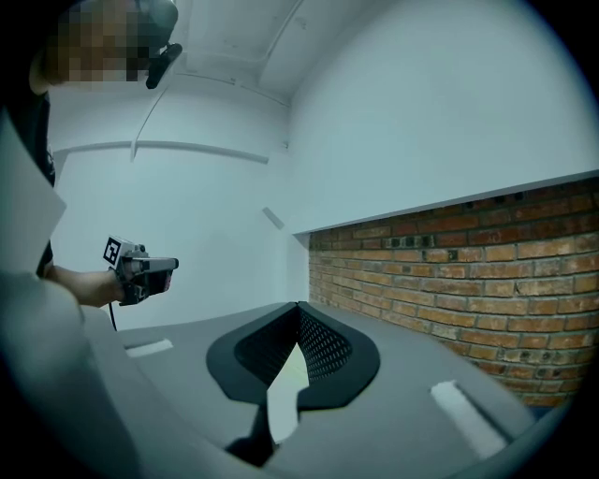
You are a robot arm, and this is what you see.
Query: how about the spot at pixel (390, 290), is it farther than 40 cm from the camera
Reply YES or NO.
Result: YES
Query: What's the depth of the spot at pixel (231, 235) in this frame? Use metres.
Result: That's 1.060 m.
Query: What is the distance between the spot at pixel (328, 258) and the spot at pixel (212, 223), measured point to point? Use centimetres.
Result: Around 91.7 cm.
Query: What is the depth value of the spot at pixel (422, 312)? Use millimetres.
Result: 423 mm from the camera.
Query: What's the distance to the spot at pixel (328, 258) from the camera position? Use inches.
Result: It's about 38.6 in away.
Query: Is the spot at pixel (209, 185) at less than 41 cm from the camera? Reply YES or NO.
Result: NO
